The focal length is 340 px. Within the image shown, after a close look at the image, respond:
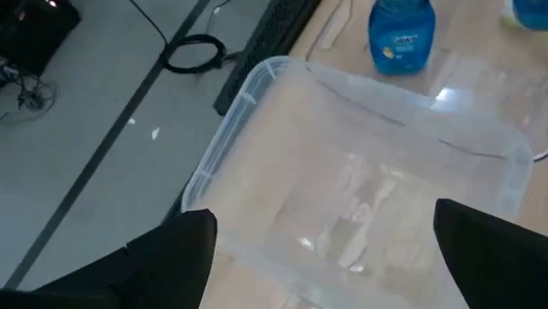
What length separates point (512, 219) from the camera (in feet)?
0.75

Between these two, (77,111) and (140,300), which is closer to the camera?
(140,300)

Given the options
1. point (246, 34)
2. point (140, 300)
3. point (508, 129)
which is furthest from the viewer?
point (246, 34)

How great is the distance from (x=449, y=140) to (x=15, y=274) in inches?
80.51

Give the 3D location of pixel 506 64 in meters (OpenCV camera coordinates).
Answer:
(0.292, -0.113, 0.404)

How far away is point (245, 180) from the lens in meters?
0.47

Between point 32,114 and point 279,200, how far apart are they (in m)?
2.14

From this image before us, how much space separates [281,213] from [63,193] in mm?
1695

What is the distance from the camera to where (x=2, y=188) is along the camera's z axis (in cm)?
190.6

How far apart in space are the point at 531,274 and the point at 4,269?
2200 millimetres

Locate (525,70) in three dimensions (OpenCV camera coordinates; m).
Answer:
(0.309, -0.103, 0.394)

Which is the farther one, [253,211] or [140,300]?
[253,211]

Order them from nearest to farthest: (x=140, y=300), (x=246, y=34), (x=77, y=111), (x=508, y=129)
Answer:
(x=140, y=300)
(x=508, y=129)
(x=246, y=34)
(x=77, y=111)

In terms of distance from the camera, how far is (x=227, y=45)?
66.27 inches

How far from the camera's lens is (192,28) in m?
1.82

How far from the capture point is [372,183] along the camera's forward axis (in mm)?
411

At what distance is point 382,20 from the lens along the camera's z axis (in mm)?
366

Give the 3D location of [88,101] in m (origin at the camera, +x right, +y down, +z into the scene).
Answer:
(-1.027, -0.291, 1.913)

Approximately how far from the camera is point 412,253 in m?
0.37

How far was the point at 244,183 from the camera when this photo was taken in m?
0.47

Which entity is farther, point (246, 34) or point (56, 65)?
point (56, 65)

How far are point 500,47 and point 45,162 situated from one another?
210.5 cm

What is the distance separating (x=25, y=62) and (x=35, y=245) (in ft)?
3.68
